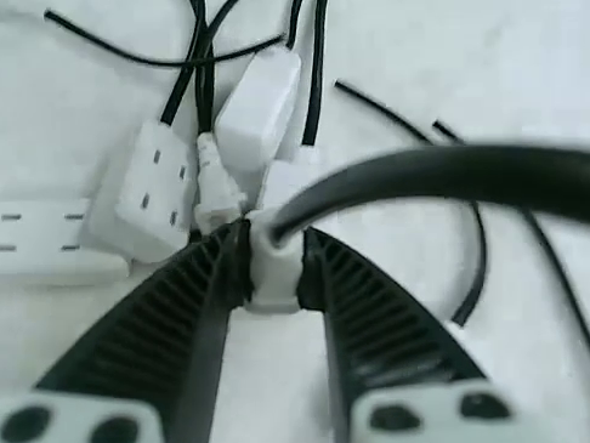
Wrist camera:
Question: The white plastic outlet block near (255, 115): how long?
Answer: My estimate is 2.3 in.

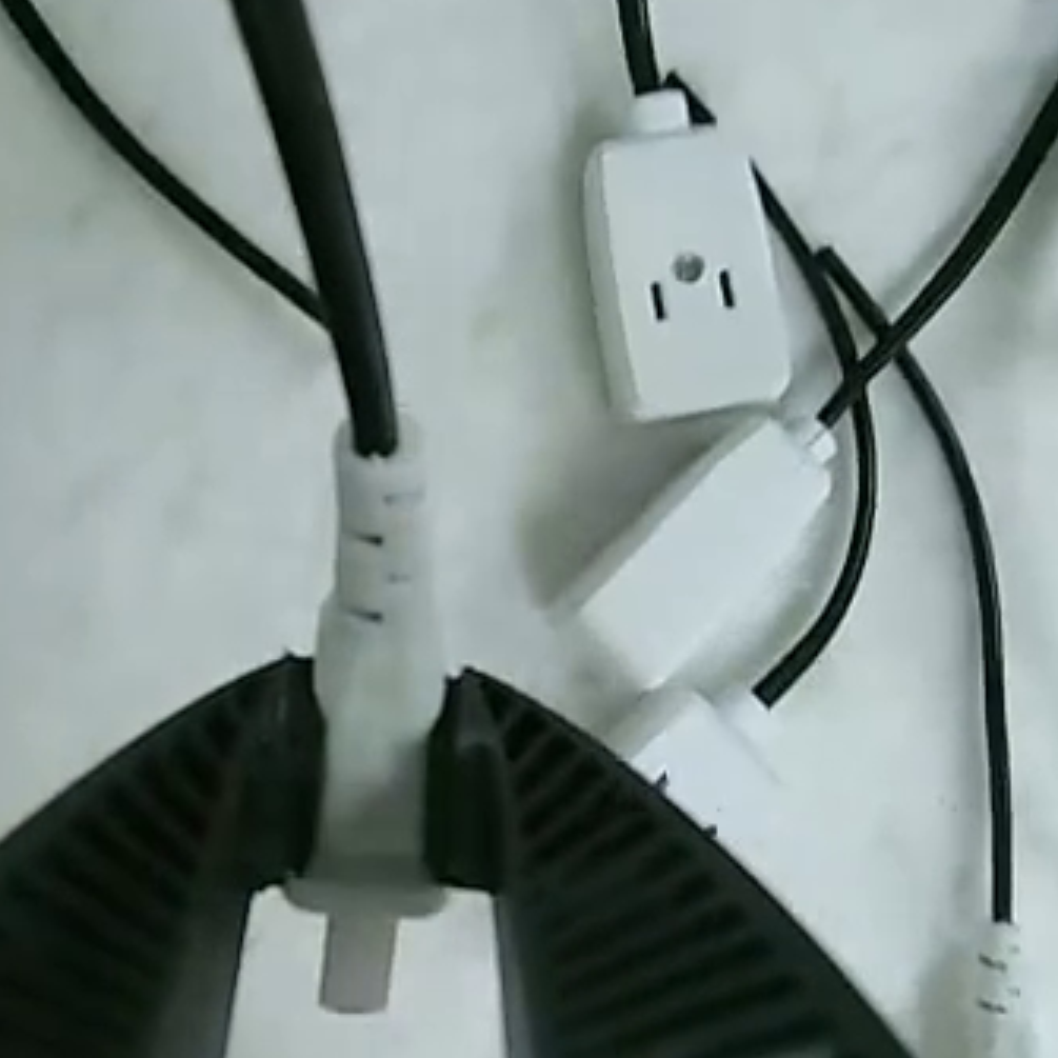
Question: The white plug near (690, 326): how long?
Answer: My estimate is 2.3 in.

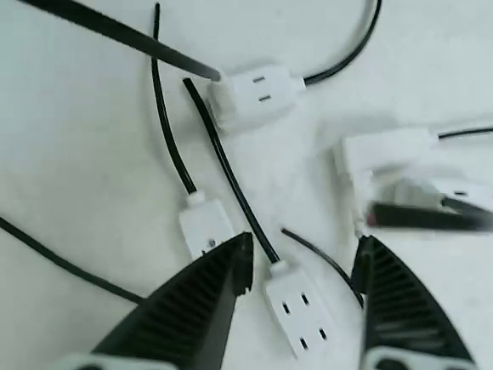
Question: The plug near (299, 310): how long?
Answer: My estimate is 2.4 in.

